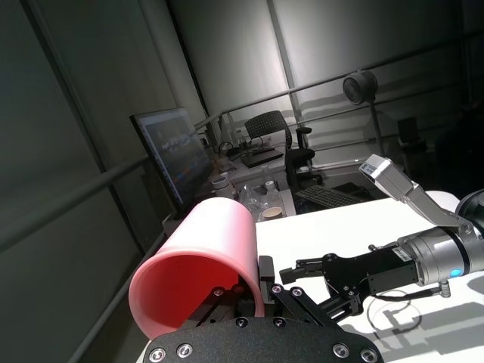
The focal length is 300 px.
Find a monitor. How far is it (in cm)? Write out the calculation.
Location: (167, 132)
Endpoints: (157, 112), (197, 190)
Apparent span = √((197 - 157)² + (190 - 112)²) = 88 px
Real span ≈ 36.3 cm
Distance from the camera = focal length × real span / apparent span = 300 × 36.3 / 88 = 123.8 cm
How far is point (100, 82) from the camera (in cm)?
151.6
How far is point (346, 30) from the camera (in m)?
3.098
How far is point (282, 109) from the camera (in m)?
3.554
